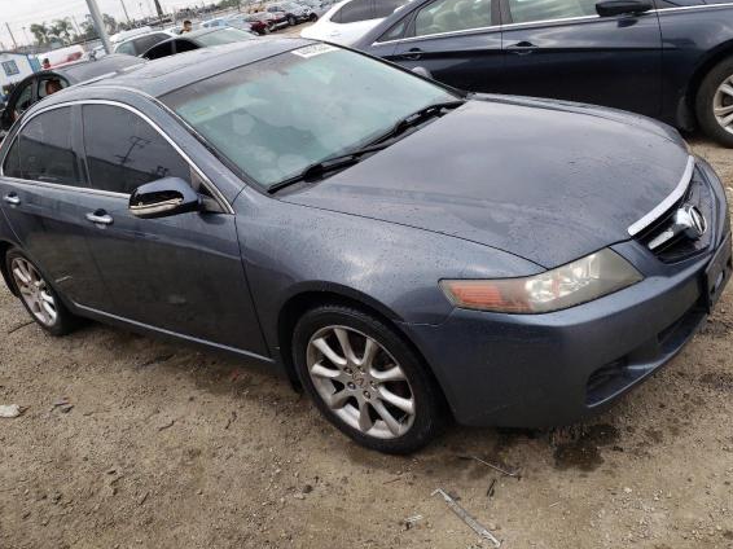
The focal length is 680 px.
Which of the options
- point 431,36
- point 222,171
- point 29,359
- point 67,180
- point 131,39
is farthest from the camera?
point 131,39

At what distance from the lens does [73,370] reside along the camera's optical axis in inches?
161

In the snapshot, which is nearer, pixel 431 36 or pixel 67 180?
pixel 67 180

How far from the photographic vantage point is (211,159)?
2.83m

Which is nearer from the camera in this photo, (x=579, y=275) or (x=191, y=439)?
(x=579, y=275)

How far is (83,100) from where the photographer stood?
348cm

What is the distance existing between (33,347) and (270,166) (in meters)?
2.65

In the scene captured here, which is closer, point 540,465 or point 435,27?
point 540,465

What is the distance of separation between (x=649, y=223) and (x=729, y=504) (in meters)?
0.95

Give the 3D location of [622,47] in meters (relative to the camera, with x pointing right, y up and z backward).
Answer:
(1.89, 1.68, -5.00)

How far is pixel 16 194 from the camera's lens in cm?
399

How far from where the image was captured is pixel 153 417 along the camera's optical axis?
3428 millimetres

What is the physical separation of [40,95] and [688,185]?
9.68 meters

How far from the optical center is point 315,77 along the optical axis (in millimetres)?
3429

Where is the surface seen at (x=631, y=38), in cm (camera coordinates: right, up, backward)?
(195, 174, -497)

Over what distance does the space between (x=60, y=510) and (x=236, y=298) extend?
3.89ft

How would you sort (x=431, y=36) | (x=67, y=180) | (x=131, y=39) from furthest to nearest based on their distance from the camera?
(x=131, y=39) > (x=431, y=36) > (x=67, y=180)

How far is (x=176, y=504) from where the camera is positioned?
2.79 m

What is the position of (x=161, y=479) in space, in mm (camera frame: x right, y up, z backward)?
(-890, -890, -2960)

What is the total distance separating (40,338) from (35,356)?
282 millimetres

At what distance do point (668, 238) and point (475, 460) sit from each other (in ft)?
3.58

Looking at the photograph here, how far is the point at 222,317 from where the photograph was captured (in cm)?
298

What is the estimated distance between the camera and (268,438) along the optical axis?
10.0ft
